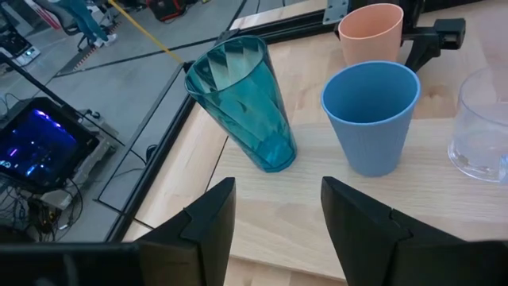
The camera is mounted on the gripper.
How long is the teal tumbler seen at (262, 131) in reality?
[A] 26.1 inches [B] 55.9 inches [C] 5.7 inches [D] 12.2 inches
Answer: C
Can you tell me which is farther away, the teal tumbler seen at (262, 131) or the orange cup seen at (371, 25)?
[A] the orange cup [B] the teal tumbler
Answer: A
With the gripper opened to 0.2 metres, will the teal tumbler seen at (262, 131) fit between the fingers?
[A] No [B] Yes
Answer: B
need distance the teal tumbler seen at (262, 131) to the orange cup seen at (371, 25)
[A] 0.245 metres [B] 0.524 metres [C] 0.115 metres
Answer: A
